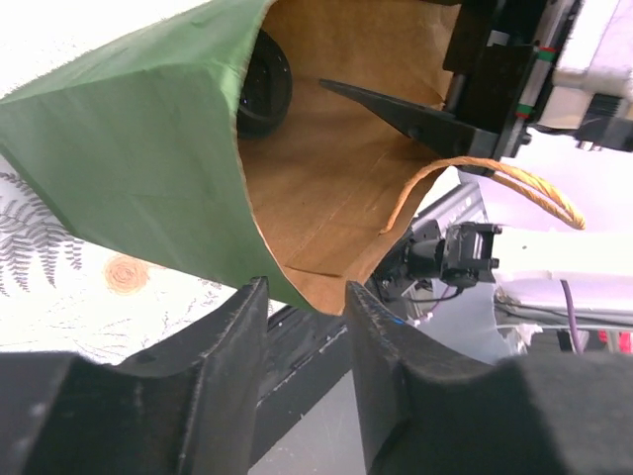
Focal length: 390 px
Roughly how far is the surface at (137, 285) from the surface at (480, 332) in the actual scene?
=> 67.4 cm
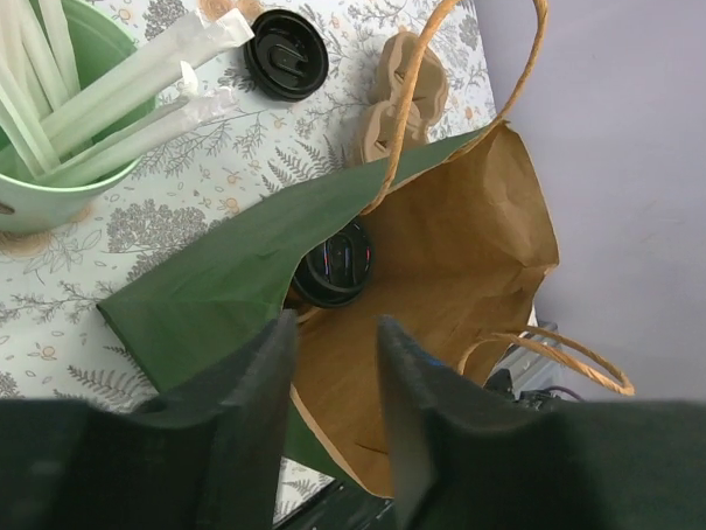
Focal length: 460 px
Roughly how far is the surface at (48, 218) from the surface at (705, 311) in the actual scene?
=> 85.0 cm
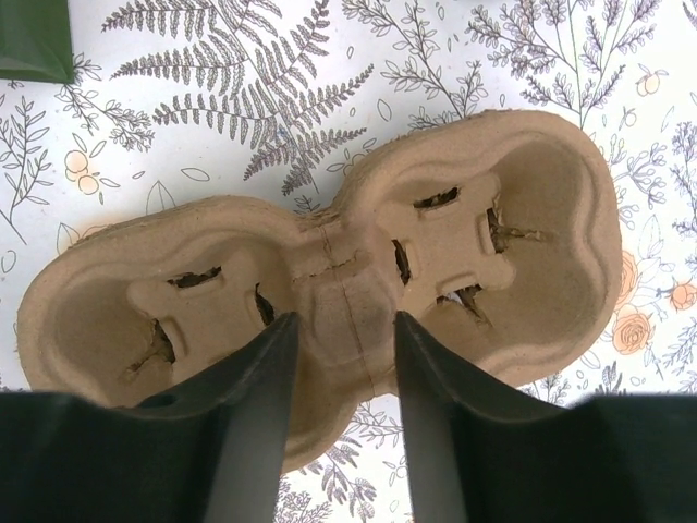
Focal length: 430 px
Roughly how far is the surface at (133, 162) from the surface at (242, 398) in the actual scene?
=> 15.2 cm
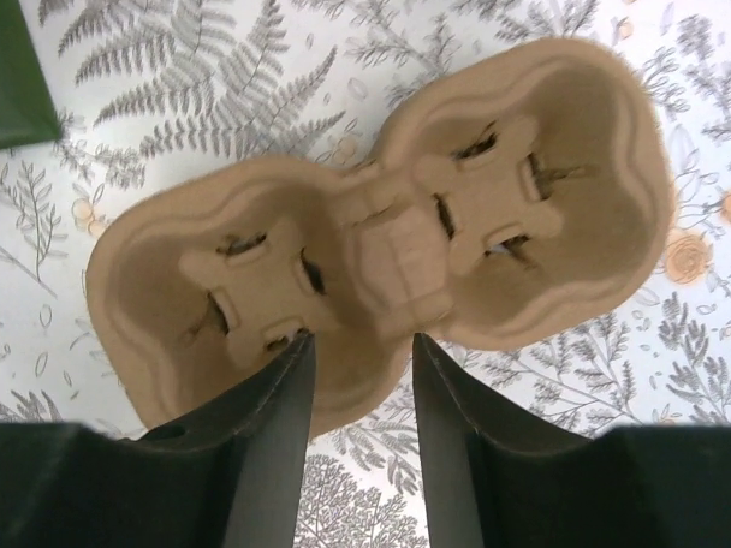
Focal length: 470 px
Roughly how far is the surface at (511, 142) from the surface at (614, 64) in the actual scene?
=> 4.4 cm
